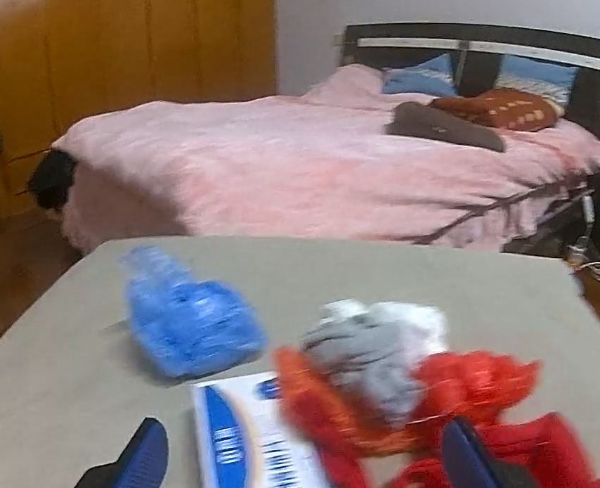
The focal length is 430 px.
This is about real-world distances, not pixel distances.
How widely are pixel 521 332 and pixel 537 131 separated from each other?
1507mm

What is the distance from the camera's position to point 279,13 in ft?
10.933

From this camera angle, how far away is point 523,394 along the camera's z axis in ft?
0.711

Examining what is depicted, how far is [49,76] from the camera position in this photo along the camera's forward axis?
239.6 cm

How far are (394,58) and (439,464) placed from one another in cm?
278.2

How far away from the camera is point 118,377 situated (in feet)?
0.937

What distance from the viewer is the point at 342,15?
112.61 inches

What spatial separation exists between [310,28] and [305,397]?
11.295ft

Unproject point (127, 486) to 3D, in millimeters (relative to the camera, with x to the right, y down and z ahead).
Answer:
(-39, 52, 78)

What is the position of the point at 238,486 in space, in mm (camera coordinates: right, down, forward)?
(-28, 108, 171)

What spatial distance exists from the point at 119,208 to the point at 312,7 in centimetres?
277.9

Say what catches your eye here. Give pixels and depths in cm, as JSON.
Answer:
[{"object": "pink bed", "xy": [340, 165], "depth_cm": 77.3}, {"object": "blue bag", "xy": [185, 320], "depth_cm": 27.8}, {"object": "red plastic bag", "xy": [478, 387], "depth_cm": 20.7}, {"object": "beige table", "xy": [38, 390], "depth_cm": 26.9}, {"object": "wooden wardrobe", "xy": [59, 39], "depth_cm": 234.4}, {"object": "grey-white wad", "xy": [375, 348], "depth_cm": 22.9}]

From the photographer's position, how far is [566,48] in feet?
5.709

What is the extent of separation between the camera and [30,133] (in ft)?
7.984

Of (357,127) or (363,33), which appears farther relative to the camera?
(363,33)

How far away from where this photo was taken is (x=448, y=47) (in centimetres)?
226.5

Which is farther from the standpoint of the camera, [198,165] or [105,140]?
[105,140]

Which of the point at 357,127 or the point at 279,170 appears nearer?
the point at 279,170
